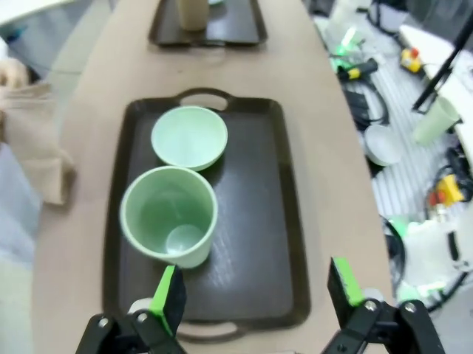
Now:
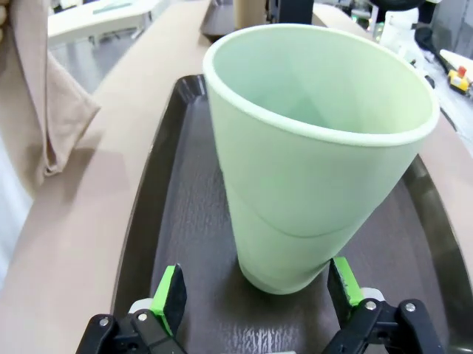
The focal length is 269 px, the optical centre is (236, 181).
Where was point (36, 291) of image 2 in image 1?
[55, 267]
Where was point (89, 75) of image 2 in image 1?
[57, 30]
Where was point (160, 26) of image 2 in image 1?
[117, 21]
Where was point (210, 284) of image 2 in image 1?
[149, 257]
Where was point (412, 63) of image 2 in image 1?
[359, 44]
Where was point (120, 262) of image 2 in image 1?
[102, 249]
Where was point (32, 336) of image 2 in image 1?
[57, 295]
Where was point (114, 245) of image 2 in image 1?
[97, 236]
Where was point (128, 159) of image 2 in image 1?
[98, 174]
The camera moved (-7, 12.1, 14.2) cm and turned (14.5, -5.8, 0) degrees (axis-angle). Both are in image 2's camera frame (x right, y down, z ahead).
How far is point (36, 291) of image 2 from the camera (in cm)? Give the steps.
In image 1: (55, 267)
Lens distortion: too large to triangulate
Estimated depth: about 18.2 cm
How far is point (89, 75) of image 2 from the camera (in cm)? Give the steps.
In image 1: (57, 30)
Lens distortion: too large to triangulate
Estimated depth: about 234.2 cm
